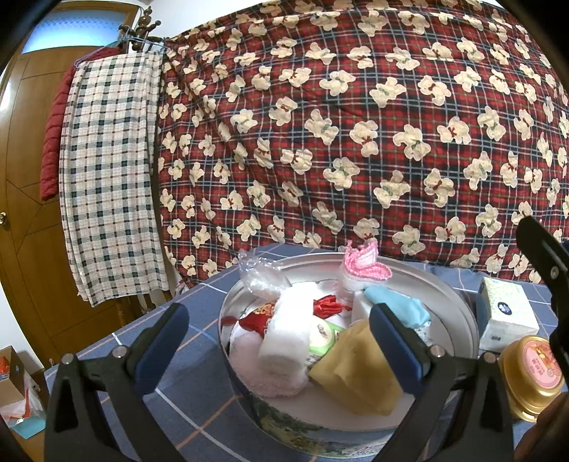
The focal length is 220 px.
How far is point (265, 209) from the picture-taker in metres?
0.584

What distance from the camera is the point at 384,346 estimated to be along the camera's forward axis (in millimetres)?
84

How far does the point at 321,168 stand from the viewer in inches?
17.40

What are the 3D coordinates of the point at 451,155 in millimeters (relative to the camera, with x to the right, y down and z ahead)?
(337, -171, 298)

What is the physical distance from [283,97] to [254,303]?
0.449m

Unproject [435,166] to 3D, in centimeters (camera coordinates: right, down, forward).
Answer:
(30.7, -15.0, 32.3)

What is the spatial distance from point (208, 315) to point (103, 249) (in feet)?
2.093

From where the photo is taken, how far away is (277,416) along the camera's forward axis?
3.79 inches

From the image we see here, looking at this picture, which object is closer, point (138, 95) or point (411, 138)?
point (411, 138)

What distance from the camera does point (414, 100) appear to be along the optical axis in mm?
295

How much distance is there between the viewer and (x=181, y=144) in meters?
0.632

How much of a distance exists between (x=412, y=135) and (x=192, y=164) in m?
0.615

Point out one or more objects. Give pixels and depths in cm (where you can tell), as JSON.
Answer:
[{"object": "round metal tin", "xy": [459, 302], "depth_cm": 17.3}, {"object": "blue checked tablecloth", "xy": [199, 419], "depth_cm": 13.2}, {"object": "gold-lidded jar", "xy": [530, 377]}, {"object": "rolled white towel", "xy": [285, 338], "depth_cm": 14.9}, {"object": "light blue cloth", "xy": [395, 306]}, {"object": "tissue pack", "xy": [505, 313]}]

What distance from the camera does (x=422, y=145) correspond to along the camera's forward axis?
32.1 cm

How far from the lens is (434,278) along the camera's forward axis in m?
0.225

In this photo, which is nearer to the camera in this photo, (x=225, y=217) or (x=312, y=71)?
(x=312, y=71)

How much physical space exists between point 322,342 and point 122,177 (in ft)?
2.614
